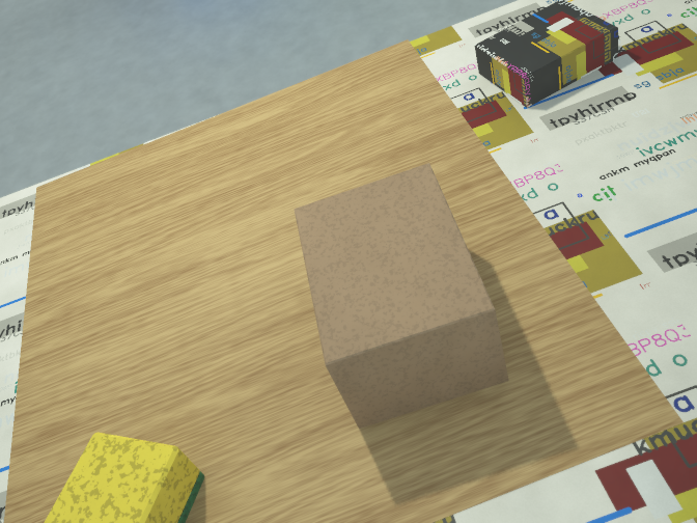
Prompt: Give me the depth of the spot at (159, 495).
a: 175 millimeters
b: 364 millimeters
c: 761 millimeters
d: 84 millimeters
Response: b

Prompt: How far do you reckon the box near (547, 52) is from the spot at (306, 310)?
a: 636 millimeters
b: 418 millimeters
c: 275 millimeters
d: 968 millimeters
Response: c

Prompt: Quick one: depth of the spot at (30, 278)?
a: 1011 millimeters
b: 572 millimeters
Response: b

